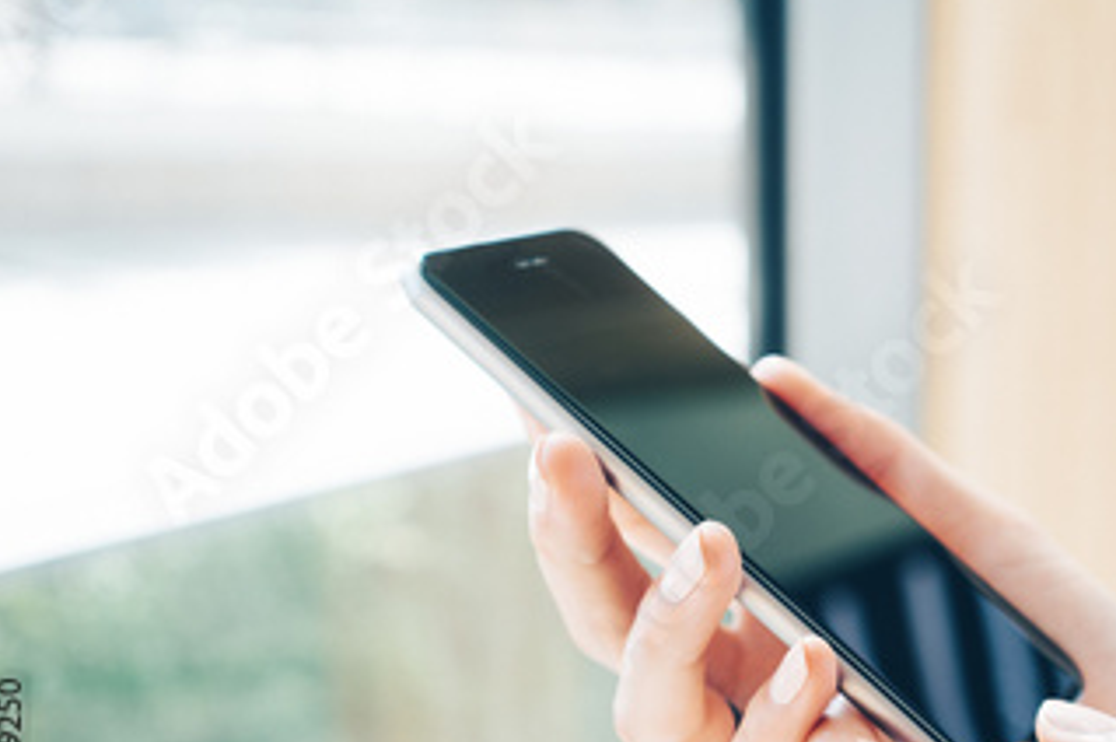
the smartphone seen at (x=757, y=491) length - 5.0 inches.
the smartphone seen at (x=757, y=491) distance from viewpoint - 15.3 inches.
